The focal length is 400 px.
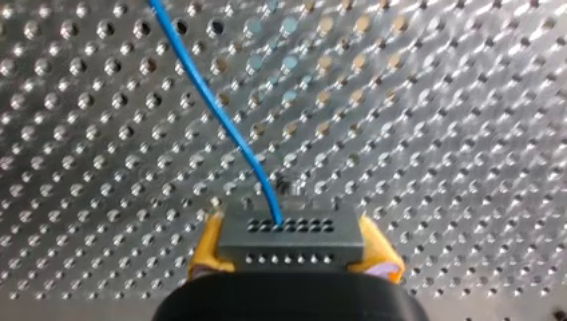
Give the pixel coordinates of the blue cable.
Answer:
(221, 114)

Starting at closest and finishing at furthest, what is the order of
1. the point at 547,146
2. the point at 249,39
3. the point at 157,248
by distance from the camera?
the point at 249,39 → the point at 547,146 → the point at 157,248

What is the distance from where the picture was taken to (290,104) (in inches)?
9.48

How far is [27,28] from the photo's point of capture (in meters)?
0.22

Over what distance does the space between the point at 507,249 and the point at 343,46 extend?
0.618ft

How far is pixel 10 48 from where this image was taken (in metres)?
0.23

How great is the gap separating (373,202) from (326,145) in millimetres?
53

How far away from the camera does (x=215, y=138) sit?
9.85 inches

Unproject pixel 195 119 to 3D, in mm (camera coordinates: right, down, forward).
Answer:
(-54, -32, 245)

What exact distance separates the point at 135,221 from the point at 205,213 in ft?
0.16

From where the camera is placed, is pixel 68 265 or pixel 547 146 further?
pixel 68 265

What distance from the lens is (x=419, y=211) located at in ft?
0.90

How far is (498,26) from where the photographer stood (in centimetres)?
22.1

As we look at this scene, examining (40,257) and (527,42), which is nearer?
(527,42)

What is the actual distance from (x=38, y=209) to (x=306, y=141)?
0.19m

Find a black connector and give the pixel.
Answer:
[290, 234]

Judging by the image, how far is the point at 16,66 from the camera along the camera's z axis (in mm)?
231

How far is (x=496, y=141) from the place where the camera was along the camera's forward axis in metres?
0.25

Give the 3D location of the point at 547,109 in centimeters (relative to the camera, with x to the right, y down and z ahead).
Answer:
(15.7, -3.8, 24.2)
